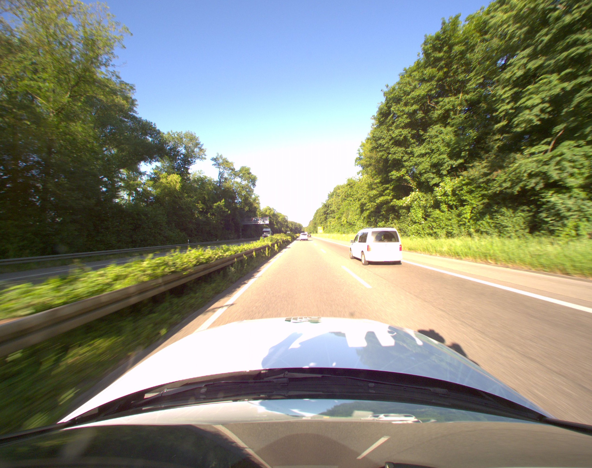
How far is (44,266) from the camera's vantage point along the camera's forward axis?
46.2 feet

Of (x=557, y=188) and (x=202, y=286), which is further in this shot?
(x=557, y=188)

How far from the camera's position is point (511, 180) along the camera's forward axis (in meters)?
11.7

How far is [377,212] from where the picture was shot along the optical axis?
35302 mm

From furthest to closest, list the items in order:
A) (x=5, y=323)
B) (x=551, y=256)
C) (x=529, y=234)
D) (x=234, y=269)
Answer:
1. (x=529, y=234)
2. (x=551, y=256)
3. (x=234, y=269)
4. (x=5, y=323)

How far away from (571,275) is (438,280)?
434 cm

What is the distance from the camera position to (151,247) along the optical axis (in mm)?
24163

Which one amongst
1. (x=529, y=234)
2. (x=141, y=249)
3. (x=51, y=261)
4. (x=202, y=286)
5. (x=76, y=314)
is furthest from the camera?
(x=141, y=249)

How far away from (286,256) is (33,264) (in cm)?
1556

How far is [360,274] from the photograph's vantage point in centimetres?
809

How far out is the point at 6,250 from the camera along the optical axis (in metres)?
13.9

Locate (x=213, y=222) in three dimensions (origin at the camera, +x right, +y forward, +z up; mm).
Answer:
(-17729, 45348, 2002)

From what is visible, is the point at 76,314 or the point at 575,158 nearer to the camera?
the point at 76,314

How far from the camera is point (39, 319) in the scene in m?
2.27

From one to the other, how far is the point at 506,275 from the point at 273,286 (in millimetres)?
7840

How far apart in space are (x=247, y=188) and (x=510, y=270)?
191 feet

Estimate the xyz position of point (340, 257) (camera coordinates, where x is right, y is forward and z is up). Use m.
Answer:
(2.56, 13.92, -1.53)

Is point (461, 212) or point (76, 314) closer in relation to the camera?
point (76, 314)

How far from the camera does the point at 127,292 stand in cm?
339

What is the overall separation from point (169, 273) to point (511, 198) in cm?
1827

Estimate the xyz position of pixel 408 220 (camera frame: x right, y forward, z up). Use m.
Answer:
(12.29, 25.13, 1.33)

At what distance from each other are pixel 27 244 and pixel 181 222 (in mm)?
21600

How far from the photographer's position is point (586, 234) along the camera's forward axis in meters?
9.80
